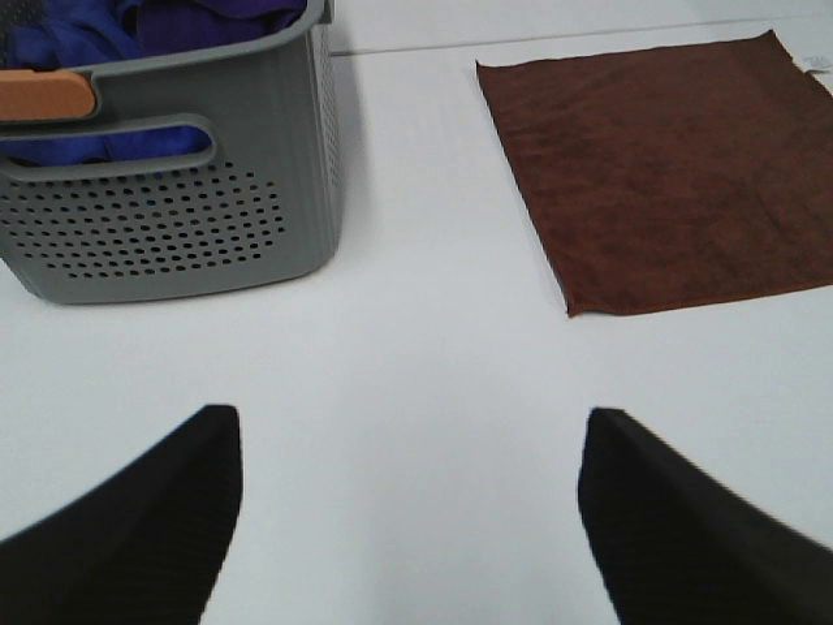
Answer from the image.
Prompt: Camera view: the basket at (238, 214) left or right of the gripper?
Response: left

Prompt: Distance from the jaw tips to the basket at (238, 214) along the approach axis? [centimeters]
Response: 30.0 cm

